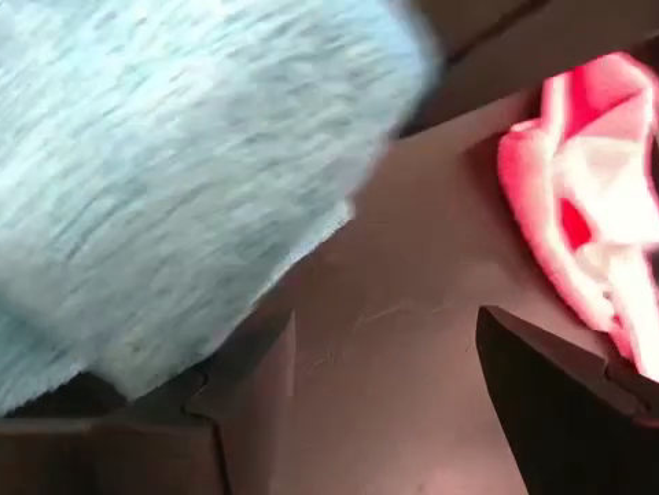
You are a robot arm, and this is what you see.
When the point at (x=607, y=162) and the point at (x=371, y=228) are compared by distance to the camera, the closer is the point at (x=371, y=228).
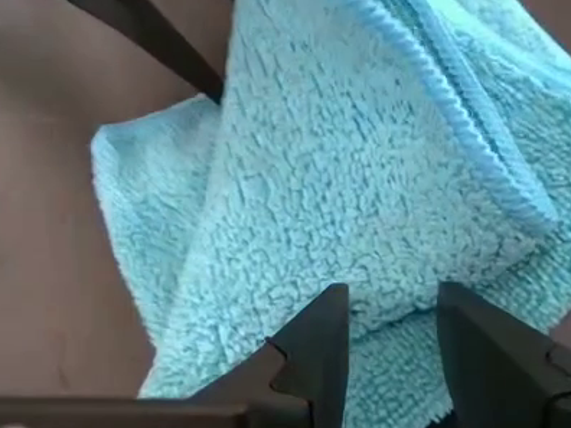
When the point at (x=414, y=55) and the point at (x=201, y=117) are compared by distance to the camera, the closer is the point at (x=414, y=55).
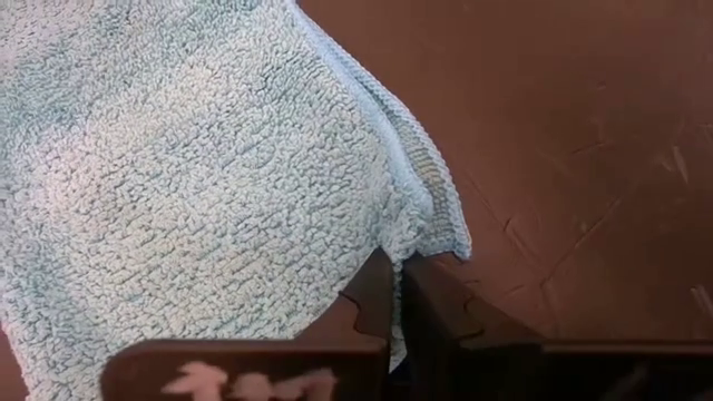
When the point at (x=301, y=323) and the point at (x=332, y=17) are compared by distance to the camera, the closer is the point at (x=301, y=323).
